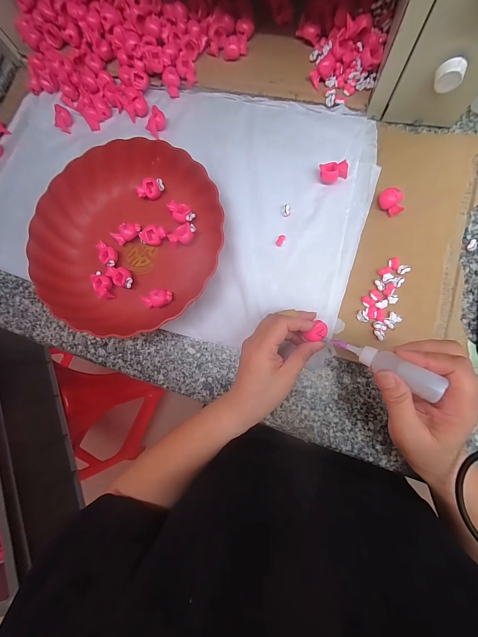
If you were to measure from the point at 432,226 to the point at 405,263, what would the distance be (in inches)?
2.33

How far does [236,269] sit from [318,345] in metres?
0.14

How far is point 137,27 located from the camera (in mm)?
356

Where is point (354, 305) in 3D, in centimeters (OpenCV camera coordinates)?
(13.8, -1.5, 30.6)

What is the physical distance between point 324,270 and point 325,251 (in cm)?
2.4

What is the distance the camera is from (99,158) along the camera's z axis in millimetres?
336

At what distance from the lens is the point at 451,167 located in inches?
12.50

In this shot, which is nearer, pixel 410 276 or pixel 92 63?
pixel 410 276

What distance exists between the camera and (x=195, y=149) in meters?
0.36

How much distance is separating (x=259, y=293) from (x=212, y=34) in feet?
1.20

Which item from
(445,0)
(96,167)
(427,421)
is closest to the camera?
(427,421)

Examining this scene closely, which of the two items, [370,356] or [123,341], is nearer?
[370,356]

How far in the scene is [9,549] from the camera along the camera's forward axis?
417 millimetres

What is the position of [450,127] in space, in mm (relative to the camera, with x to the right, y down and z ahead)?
(271, -245, 330)

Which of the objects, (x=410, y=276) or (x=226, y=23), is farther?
(x=226, y=23)

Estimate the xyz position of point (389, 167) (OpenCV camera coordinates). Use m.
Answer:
(0.188, -0.190, 0.322)

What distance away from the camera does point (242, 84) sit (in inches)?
14.12

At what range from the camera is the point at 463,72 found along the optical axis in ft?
0.83

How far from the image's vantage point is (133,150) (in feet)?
1.10

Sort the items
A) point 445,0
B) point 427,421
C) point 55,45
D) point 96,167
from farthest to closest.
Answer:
point 55,45
point 96,167
point 445,0
point 427,421

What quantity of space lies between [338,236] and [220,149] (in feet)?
0.67

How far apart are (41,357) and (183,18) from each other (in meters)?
0.68

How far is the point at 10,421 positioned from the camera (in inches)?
19.98
